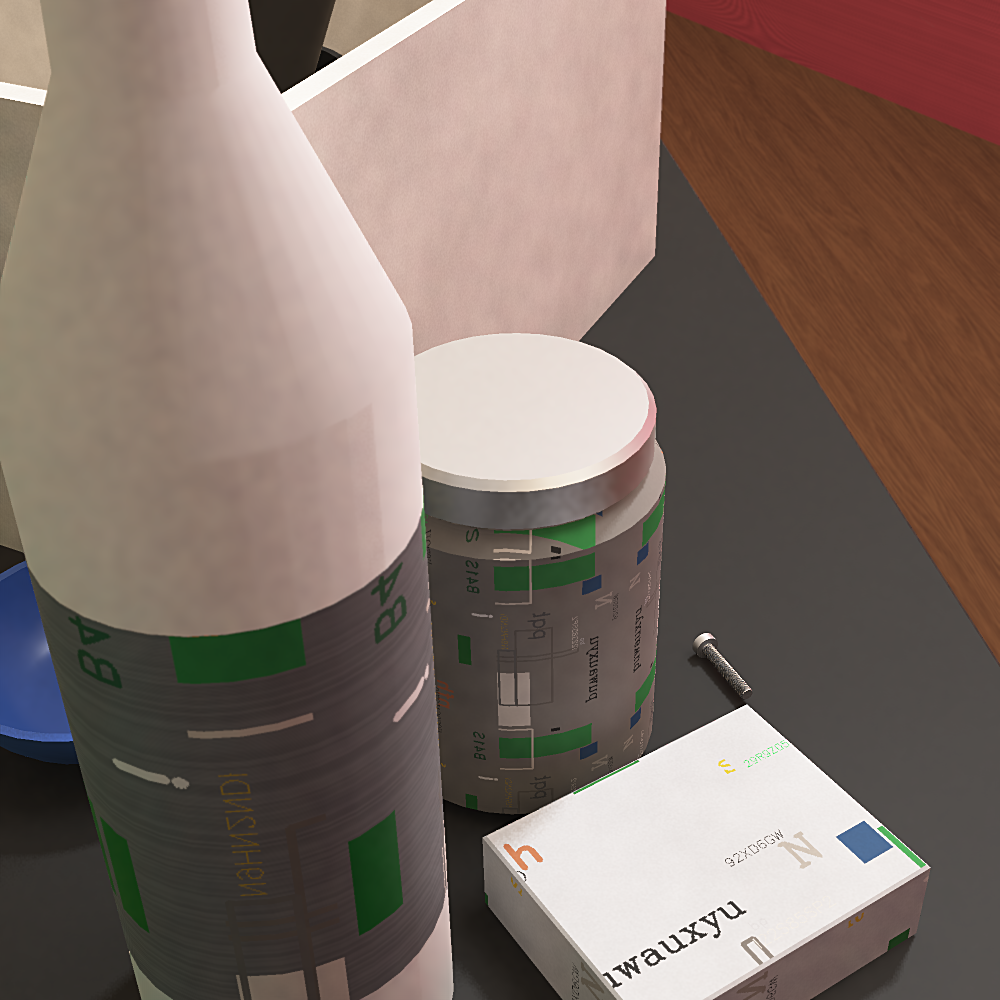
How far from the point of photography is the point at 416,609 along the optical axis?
29.1cm

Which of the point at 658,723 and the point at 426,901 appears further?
the point at 658,723

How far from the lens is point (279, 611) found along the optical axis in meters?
0.260

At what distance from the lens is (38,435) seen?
24.3 centimetres

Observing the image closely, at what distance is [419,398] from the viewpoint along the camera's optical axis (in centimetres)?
38.5

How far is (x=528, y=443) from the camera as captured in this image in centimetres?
36.8

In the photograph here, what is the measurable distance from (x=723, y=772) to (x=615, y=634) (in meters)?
0.048

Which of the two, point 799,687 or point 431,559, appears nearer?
point 431,559

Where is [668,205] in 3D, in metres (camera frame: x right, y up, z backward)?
(0.083, 0.145, -0.741)

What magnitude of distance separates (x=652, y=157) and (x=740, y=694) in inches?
11.58

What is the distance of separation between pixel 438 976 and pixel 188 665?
0.130 metres

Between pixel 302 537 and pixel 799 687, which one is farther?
pixel 799 687

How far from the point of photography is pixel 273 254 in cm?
23.7

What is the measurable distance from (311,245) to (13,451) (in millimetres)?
61

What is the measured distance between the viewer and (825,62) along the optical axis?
339.6cm

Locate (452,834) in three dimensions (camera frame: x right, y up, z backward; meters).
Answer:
(-0.013, -0.093, -0.418)

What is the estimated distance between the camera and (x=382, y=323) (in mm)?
257
